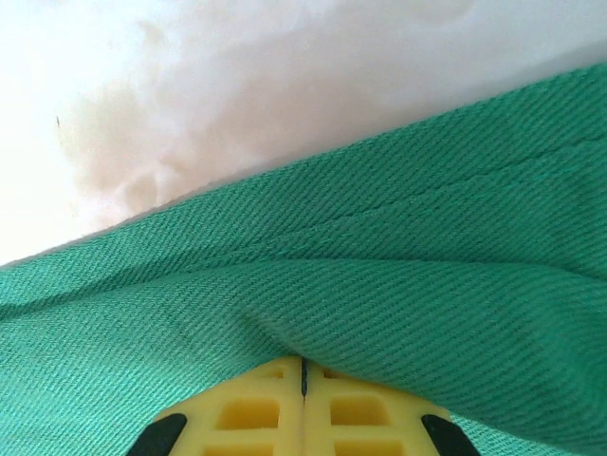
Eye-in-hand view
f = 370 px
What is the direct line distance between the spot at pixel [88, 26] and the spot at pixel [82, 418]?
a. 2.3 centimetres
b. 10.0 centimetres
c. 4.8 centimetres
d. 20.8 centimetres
b.
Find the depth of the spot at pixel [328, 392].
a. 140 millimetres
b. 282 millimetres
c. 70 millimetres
c.
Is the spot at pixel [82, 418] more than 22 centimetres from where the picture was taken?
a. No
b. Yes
a.
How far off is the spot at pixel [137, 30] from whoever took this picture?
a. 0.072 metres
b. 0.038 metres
a.
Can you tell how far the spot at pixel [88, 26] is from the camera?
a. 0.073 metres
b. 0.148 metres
a.
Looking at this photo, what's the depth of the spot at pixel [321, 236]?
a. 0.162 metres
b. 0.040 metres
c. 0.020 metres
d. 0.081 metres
d.
